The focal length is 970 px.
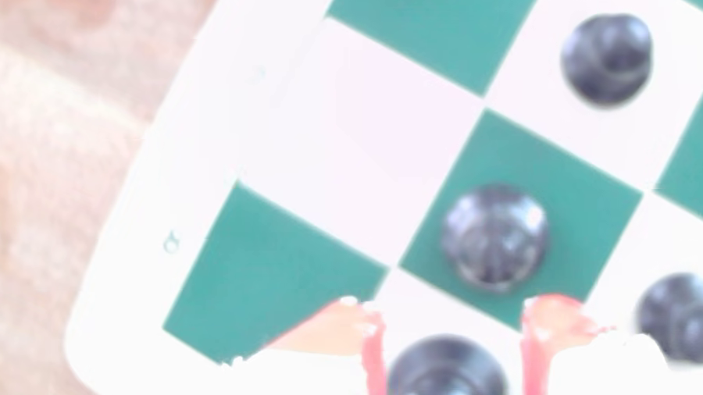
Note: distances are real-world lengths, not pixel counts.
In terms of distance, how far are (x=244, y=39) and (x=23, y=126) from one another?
0.056 m

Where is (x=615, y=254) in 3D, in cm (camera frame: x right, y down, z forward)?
(5.2, 1.2, 18.6)

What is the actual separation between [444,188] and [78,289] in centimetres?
8.4

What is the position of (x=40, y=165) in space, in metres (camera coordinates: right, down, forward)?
(-0.071, -0.006, 0.206)

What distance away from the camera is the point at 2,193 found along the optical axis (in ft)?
0.684

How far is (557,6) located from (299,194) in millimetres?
64

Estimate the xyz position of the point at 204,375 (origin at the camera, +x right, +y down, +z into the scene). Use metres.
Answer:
(-0.032, 0.039, 0.201)

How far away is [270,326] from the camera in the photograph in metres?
0.198

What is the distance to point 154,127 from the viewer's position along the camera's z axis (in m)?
0.201

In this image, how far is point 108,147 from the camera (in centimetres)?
20.3

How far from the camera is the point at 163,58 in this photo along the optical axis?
7.91 inches

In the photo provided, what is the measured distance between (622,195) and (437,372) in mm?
51

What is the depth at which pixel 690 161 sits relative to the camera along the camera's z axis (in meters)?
0.183

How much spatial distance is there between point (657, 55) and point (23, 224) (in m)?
0.142

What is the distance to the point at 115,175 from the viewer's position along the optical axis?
0.203 m

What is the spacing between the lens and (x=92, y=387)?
20.6 cm

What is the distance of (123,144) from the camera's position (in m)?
0.203

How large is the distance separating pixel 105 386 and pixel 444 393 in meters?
0.090
